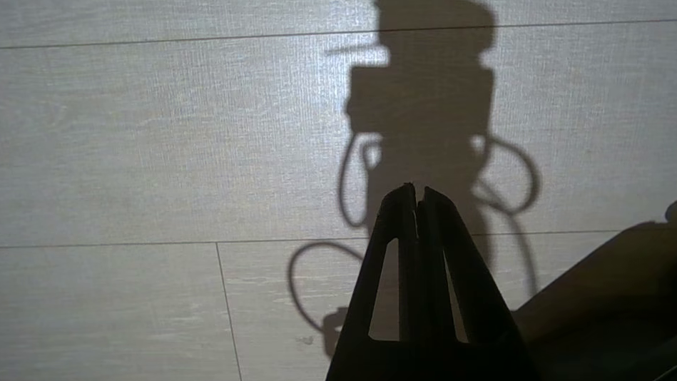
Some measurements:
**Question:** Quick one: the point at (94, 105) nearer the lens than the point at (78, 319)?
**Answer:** Yes

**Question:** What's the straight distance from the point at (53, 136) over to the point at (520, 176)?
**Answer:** They're about 45.9 cm apart.

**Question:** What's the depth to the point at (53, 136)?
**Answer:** Its depth is about 48.0 cm.

